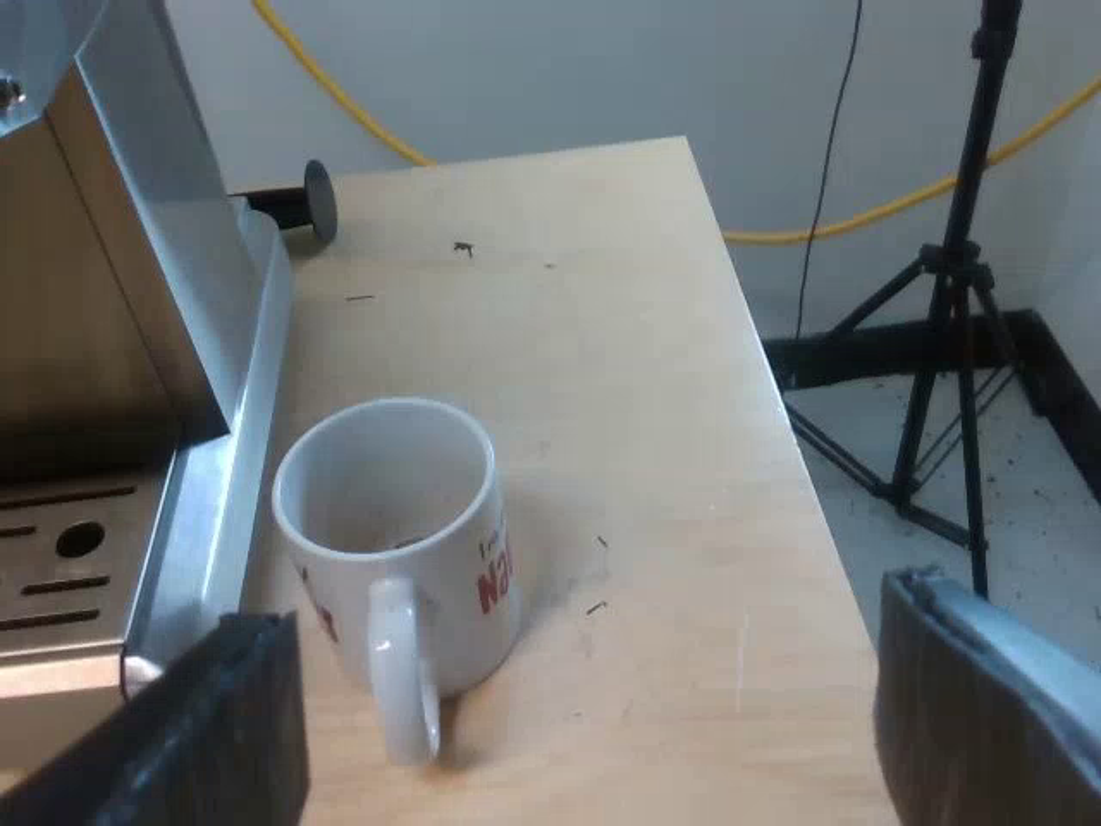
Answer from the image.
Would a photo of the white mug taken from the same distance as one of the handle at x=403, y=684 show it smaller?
no
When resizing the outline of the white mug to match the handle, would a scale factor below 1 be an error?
no
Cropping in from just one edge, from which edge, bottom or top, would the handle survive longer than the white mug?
top
